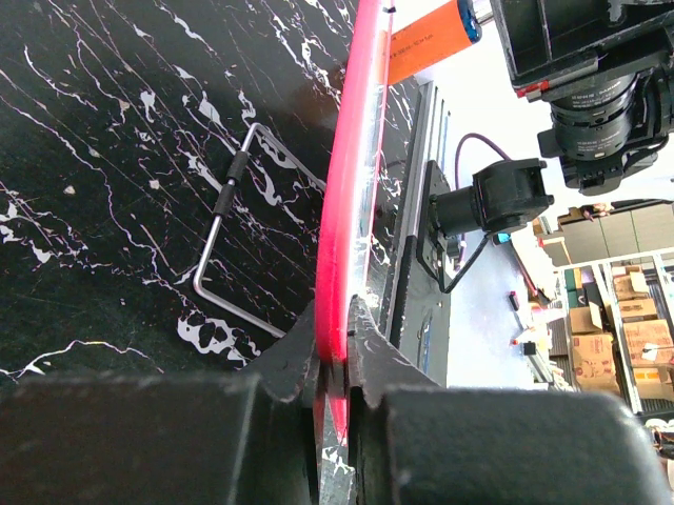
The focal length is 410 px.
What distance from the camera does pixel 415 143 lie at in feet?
2.061

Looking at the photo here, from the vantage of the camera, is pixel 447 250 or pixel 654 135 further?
pixel 447 250

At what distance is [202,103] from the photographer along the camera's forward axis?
0.960 ft

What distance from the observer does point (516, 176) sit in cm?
50.6

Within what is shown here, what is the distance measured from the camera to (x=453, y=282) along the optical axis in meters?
0.577

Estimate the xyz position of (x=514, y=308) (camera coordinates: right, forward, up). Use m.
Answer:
(0.382, 0.888, -0.114)

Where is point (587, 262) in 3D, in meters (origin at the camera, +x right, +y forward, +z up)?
(2.451, 4.015, -0.061)

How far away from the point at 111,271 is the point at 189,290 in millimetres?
48

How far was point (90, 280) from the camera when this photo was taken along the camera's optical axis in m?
0.206

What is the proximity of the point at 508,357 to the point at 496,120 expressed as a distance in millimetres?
473

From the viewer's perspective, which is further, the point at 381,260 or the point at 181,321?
the point at 381,260

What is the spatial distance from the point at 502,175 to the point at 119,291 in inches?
17.85

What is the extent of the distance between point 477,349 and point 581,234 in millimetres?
4052

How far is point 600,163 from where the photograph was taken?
0.359m

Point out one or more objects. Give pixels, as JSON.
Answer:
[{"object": "bent metal wire", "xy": [226, 200]}]

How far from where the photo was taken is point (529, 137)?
859mm

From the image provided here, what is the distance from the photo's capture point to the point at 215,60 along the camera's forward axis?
0.312 meters

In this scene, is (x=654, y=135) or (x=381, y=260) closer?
(x=654, y=135)
